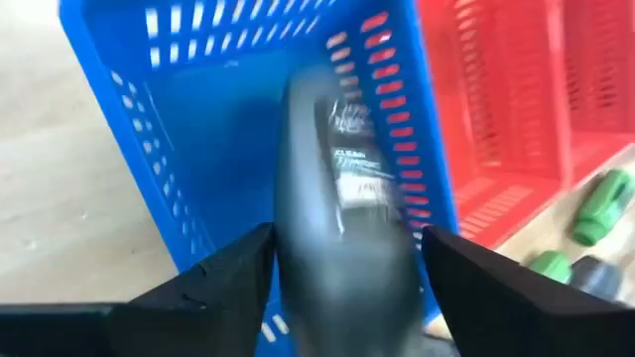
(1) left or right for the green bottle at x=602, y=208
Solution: right
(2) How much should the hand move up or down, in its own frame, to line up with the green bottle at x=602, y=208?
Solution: down: 8.2cm
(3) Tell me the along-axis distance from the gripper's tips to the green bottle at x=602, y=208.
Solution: about 20.3cm
